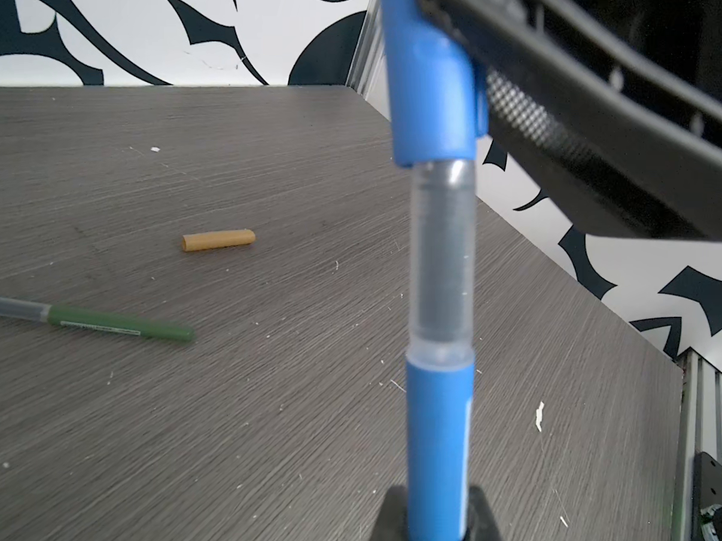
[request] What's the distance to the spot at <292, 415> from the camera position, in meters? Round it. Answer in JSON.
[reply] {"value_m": 0.30}
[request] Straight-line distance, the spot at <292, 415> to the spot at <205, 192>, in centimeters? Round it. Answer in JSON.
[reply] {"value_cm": 24}
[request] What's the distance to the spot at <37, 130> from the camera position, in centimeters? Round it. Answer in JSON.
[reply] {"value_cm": 41}
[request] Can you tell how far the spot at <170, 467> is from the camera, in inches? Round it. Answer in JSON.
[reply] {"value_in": 10}
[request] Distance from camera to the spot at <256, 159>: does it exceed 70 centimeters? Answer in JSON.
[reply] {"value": false}
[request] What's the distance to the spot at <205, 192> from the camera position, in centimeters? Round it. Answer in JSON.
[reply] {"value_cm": 43}
